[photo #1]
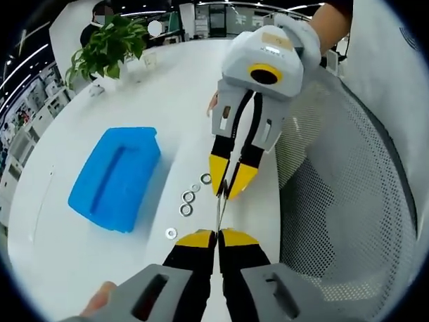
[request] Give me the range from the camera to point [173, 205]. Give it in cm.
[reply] 19.9 centimetres
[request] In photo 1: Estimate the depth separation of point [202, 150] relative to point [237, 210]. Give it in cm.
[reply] 6.5 centimetres
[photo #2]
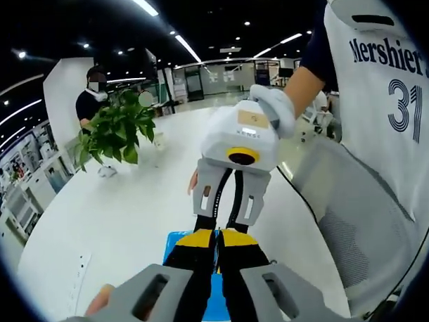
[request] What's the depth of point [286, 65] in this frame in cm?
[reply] 485.9 centimetres
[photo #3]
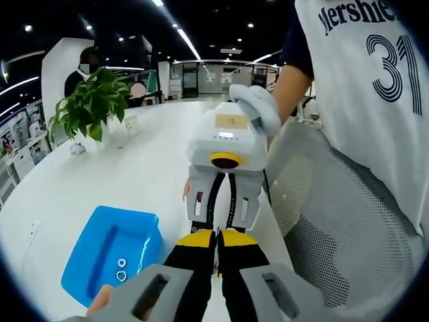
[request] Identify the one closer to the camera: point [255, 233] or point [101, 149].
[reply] Point [255, 233]
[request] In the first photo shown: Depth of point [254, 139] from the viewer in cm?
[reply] 14.8 centimetres
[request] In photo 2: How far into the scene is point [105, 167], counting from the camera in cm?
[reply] 57.2 centimetres
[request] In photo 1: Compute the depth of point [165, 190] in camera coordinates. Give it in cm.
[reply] 21.3 centimetres
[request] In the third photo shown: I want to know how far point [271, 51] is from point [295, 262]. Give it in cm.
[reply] 611.2 centimetres
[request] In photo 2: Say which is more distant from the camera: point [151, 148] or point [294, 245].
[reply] Point [151, 148]
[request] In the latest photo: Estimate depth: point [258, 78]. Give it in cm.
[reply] 527.8 centimetres
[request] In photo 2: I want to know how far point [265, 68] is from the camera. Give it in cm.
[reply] 504.1 centimetres
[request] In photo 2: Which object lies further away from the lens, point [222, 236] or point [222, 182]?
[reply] Point [222, 182]
